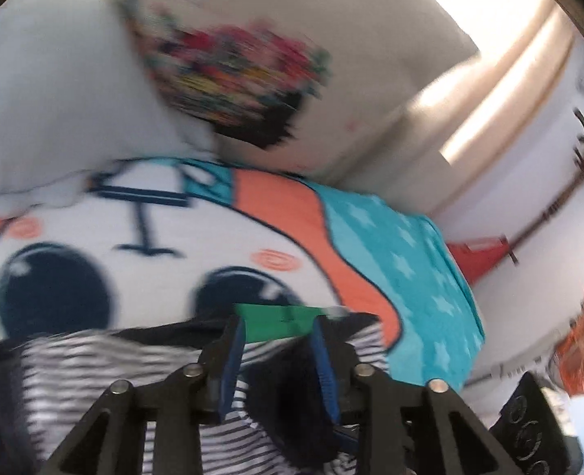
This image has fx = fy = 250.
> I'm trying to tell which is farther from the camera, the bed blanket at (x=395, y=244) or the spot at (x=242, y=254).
bed blanket at (x=395, y=244)
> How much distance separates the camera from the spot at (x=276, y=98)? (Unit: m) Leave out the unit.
0.203
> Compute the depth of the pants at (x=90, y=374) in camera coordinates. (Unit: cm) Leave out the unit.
8.2
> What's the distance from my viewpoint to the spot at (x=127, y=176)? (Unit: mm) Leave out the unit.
197
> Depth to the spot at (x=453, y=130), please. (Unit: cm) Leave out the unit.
41.0
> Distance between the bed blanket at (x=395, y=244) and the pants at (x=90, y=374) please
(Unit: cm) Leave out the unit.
46.6
